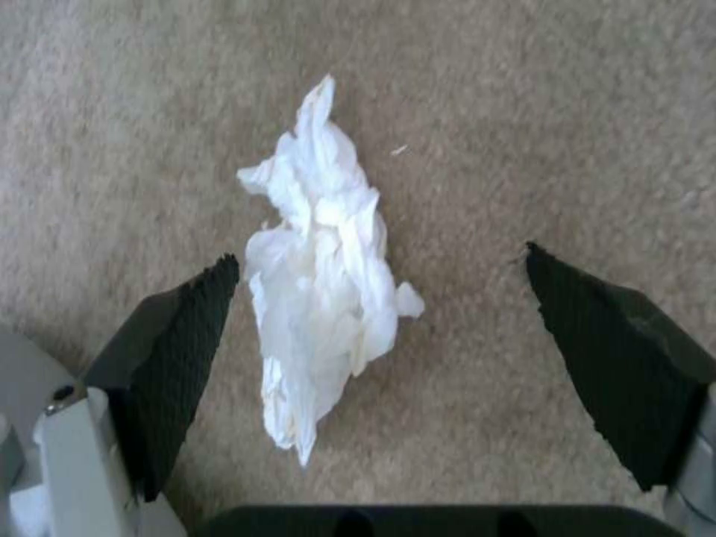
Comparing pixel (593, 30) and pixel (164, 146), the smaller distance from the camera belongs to pixel (593, 30).
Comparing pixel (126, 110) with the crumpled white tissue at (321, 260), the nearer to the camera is the crumpled white tissue at (321, 260).
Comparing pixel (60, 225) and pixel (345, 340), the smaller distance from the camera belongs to pixel (345, 340).
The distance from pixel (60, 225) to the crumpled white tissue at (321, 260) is 230mm.
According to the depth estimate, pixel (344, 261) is 136mm from the camera.
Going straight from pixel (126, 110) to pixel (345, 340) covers 190mm.
